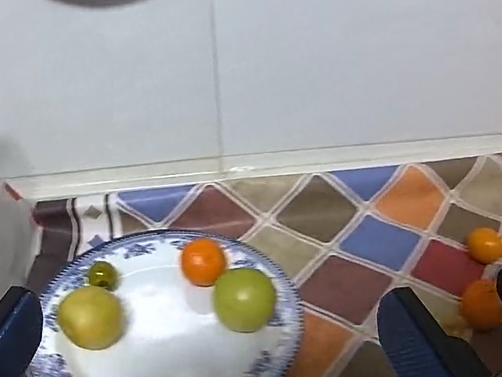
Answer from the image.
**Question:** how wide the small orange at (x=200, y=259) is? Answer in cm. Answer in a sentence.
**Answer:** A grasp on the small orange at (x=200, y=259) requires a jaw opening of about 4cm.

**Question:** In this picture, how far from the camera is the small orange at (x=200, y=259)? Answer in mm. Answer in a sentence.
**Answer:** The camera is separated from the small orange at (x=200, y=259) by 353mm.

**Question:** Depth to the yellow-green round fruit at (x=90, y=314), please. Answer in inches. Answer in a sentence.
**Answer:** The range from the camera to the yellow-green round fruit at (x=90, y=314) is 12in.

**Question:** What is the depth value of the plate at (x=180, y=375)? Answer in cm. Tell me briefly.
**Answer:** The plate at (x=180, y=375) is at a depth of 29cm.

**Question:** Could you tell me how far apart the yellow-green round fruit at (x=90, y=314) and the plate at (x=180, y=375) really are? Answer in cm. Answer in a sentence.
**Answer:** The real-world distance between the yellow-green round fruit at (x=90, y=314) and the plate at (x=180, y=375) is approximately 8cm.

